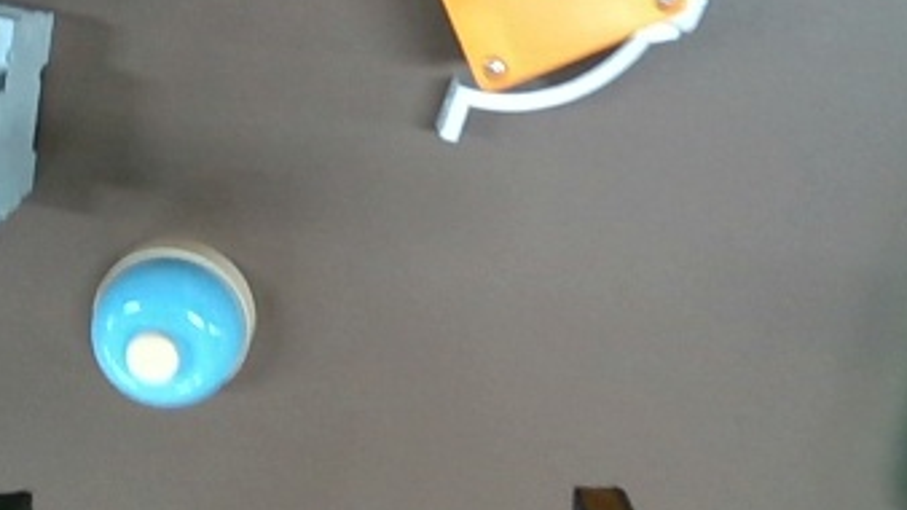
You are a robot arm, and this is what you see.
**Question:** Tell me the width of the blue knob in the real world.
A: 12.0 centimeters
B: 6.1 centimeters
**Answer:** B: 6.1 centimeters

**Question:** How far apart, point to point, are the blue knob at pixel (178, 312) and the white curved clip at pixel (457, 103)?
A: 26.6 centimeters
B: 13.0 centimeters
**Answer:** B: 13.0 centimeters

